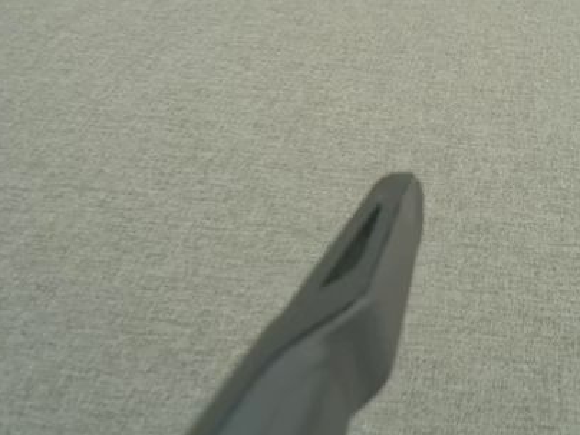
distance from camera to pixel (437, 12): 380 millimeters.
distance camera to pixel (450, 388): 211 millimeters.
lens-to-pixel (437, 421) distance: 205 millimeters.
